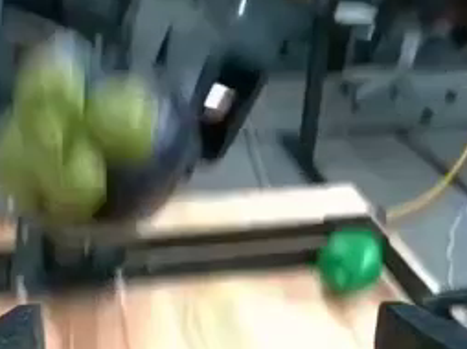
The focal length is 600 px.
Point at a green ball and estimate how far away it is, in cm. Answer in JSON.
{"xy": [124, 103], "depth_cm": 18.0}
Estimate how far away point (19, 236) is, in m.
0.71
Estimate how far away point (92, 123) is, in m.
0.18
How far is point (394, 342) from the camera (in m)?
0.10
